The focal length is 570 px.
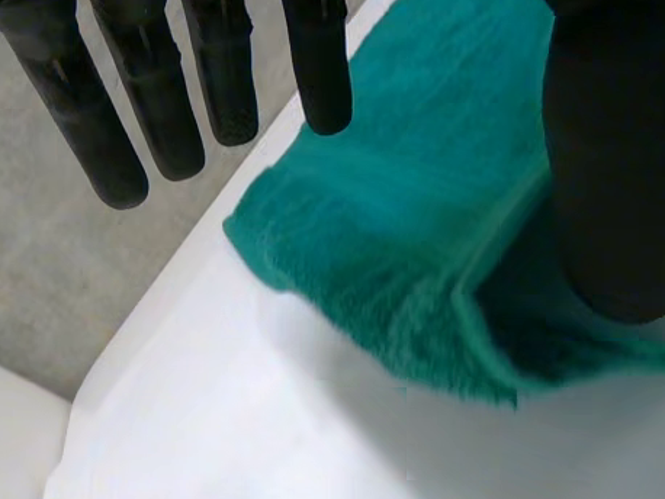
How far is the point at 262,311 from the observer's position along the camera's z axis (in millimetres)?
310

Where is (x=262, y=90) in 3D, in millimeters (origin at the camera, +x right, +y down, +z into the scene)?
(-77, -172, 622)

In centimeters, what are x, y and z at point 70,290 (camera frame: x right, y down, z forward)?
(-28.0, 4.4, 59.8)

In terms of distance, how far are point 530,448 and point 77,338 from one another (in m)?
0.581

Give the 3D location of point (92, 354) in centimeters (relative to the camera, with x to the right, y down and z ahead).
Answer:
(-26.7, 11.7, 61.8)

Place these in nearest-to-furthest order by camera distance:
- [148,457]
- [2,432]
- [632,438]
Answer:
1. [632,438]
2. [148,457]
3. [2,432]

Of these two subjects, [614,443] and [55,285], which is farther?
[55,285]

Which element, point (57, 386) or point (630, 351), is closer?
point (630, 351)

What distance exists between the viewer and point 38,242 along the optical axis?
1.896 ft

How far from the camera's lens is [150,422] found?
0.343 meters

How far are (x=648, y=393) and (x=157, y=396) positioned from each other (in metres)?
0.306

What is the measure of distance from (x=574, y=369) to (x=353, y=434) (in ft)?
0.258

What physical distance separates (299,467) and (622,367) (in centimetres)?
11.5

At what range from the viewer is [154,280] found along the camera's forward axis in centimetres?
62.5

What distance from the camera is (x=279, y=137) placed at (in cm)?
56.1

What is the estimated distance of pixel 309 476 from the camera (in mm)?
189

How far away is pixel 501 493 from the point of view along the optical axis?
0.431ft

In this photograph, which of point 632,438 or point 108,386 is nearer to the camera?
point 632,438

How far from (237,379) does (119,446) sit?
0.138 meters

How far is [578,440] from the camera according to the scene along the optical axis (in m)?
0.125

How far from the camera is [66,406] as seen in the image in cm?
58.2

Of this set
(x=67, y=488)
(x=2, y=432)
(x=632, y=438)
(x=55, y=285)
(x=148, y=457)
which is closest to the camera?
(x=632, y=438)
